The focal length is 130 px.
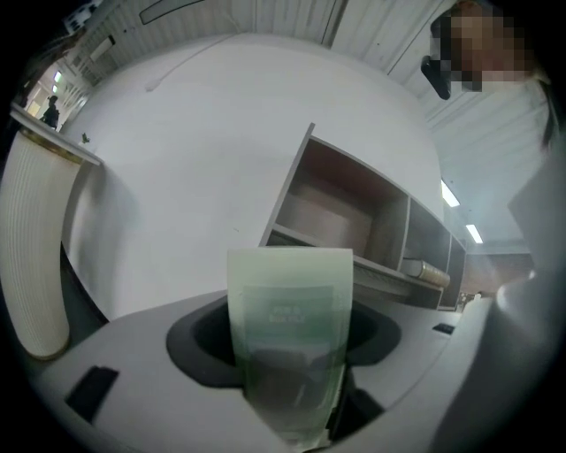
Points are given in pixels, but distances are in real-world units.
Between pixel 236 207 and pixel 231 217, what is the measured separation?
0.03m

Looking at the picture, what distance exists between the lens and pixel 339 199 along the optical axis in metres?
0.39

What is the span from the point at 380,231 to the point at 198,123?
727 millimetres

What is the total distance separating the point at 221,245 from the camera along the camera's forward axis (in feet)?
1.12

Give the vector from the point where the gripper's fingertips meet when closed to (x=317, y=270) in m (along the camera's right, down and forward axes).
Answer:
(0.014, -0.023, -0.024)

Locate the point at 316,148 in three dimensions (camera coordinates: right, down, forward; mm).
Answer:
(72, -178, 278)

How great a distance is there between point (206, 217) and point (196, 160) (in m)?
0.20

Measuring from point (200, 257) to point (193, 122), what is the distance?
1.625 ft

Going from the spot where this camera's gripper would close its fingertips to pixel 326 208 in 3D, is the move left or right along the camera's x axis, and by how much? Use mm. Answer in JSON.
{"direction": "right", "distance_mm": 116}

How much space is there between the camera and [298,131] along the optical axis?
410 millimetres

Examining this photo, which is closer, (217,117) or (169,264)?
(169,264)

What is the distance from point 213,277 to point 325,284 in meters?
0.35

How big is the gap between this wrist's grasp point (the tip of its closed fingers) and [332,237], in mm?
294

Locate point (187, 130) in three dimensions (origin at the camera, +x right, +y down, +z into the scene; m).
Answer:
(-0.363, -0.353, 0.366)

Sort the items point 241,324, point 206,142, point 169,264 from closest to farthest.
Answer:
1. point 241,324
2. point 169,264
3. point 206,142

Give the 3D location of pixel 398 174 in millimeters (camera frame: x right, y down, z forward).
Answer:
(485, -217, 448)

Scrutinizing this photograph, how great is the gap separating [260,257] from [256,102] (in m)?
0.61

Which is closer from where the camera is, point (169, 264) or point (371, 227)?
point (169, 264)

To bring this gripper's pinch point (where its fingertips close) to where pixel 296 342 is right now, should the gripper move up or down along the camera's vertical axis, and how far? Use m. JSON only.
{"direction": "down", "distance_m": 0.029}

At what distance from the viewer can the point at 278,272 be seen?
0.09m

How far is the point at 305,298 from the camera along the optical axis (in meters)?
0.08

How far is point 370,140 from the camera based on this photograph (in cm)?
45.1

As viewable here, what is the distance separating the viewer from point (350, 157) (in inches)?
10.40

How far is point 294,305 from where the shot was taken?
0.08 metres

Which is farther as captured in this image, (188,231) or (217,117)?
(217,117)

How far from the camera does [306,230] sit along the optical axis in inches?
14.43

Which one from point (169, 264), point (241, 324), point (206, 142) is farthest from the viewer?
point (206, 142)
